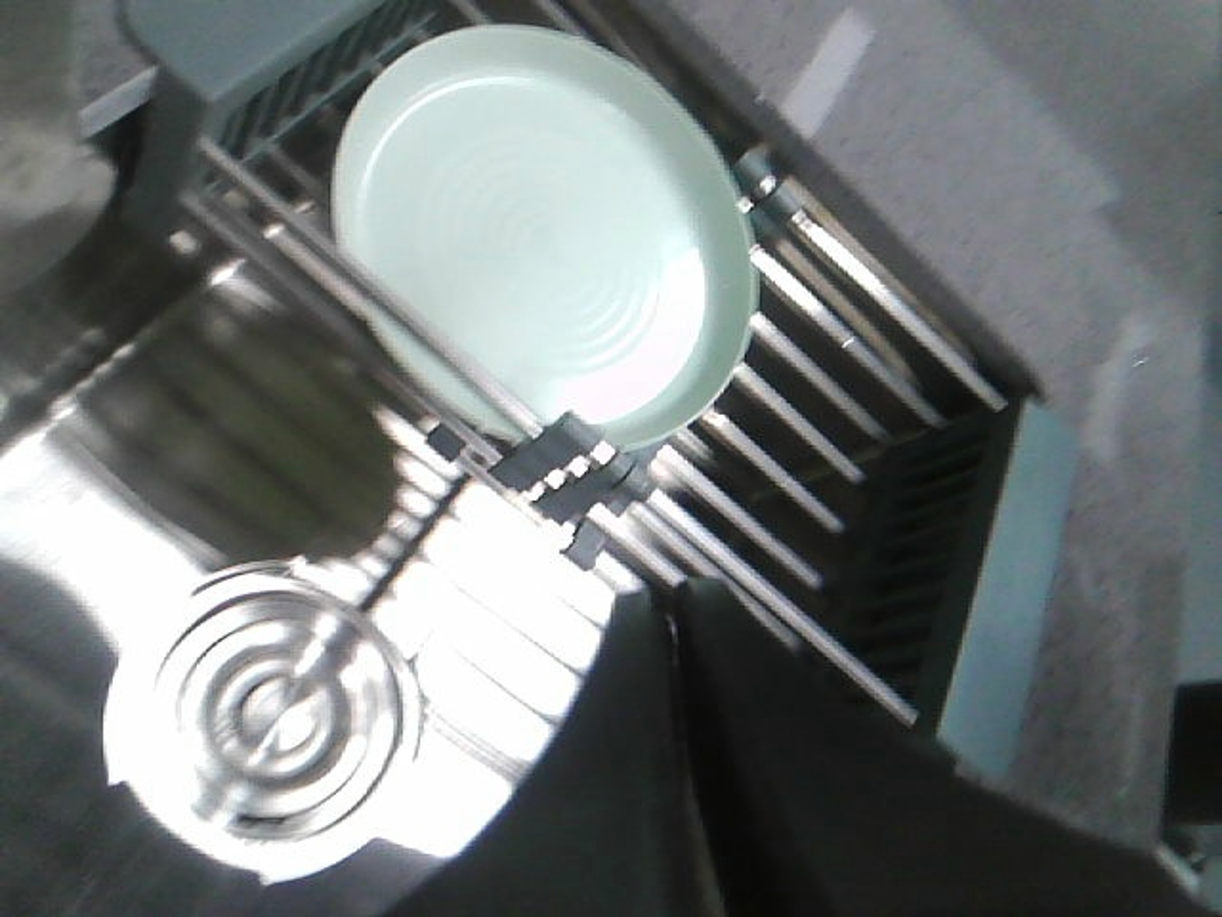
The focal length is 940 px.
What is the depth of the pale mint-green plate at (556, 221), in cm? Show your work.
True span ≈ 18.4 cm
Edge pixels: (391, 66), (726, 381)
Span in pixels = √((726 − 391)² + (381 − 66)²) = 460 px
Distance from the camera = focal length × true span ÷ span in pixels = 940 × 18.4 ÷ 460 = 37.6 cm
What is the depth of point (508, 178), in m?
0.396
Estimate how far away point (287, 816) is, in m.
0.414
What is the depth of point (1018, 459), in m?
0.423
